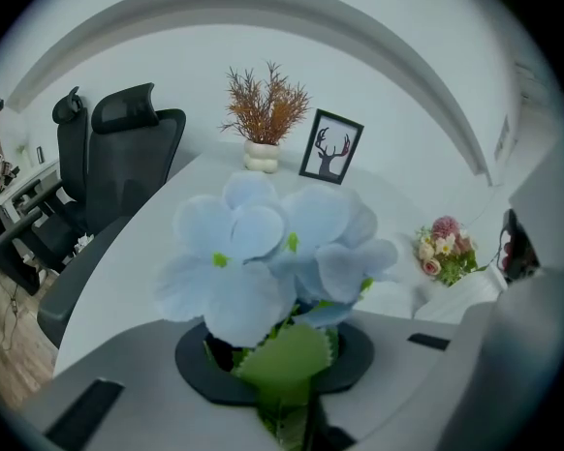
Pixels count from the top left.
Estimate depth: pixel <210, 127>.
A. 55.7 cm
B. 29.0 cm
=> A
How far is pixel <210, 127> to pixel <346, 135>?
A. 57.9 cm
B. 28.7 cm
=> A
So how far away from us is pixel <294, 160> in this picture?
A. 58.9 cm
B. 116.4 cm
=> A
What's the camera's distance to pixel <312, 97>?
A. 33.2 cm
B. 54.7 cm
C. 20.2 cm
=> B
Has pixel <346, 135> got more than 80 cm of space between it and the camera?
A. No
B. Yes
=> A
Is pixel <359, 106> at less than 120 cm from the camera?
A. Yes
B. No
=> A
